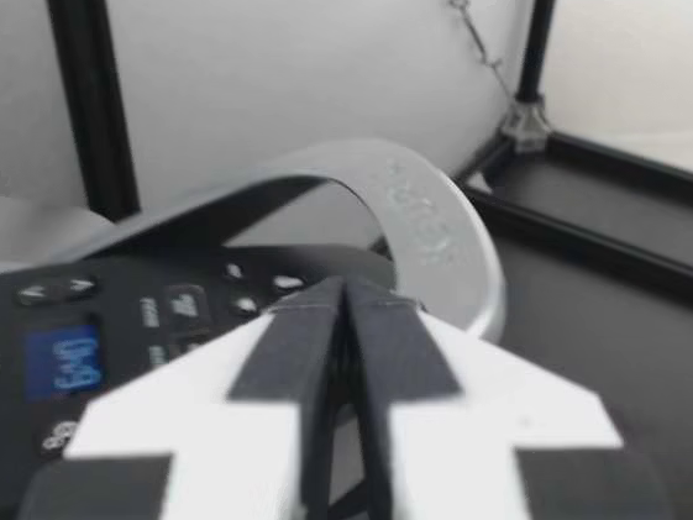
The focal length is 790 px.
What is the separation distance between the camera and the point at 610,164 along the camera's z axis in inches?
29.90

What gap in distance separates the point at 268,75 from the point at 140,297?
0.950 feet

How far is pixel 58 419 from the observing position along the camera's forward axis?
0.17 meters

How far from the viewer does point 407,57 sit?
1.923ft

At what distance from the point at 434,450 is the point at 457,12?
0.60 meters

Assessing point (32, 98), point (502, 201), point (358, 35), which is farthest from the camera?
point (502, 201)

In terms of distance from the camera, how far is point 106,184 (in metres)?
0.40

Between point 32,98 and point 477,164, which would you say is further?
point 477,164

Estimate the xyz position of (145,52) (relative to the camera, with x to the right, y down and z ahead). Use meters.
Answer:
(-0.099, -0.102, 0.389)

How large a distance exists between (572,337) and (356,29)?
0.29 m

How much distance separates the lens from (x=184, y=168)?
0.45 m

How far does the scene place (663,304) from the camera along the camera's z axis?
64.9cm

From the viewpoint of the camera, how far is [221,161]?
469mm

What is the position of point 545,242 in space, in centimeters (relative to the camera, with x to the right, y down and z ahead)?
(17.7, -1.5, 70.0)

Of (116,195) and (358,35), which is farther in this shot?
(358,35)

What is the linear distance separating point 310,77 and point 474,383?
17.68 inches

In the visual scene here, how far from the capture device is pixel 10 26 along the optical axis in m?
0.33

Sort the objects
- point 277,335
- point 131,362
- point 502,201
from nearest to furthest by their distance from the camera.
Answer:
point 277,335 → point 131,362 → point 502,201

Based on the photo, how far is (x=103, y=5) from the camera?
14.01 inches

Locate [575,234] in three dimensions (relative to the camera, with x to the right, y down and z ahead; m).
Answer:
(0.198, -0.023, 0.682)

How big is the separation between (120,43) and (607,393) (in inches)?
16.15

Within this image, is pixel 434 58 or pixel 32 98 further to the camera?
pixel 434 58

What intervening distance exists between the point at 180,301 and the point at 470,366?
13.9 cm
